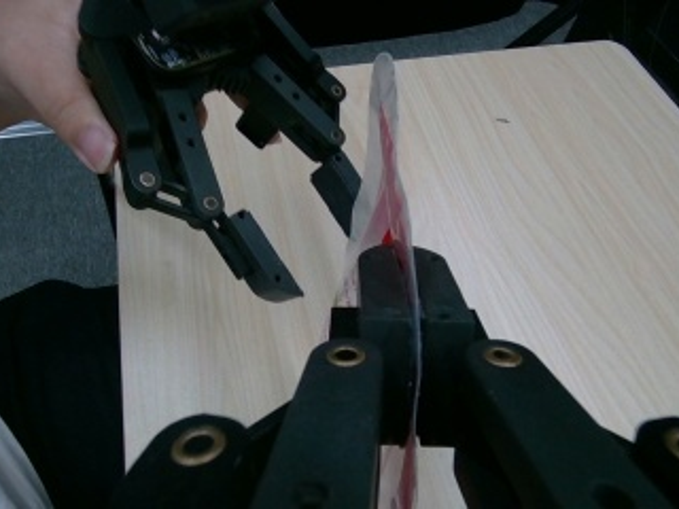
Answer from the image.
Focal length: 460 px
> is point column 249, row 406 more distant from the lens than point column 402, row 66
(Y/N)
N
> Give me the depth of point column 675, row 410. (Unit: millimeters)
331 mm
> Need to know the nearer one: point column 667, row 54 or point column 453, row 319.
point column 453, row 319
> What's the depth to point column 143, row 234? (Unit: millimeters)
380 mm
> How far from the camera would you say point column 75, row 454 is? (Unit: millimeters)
360 mm
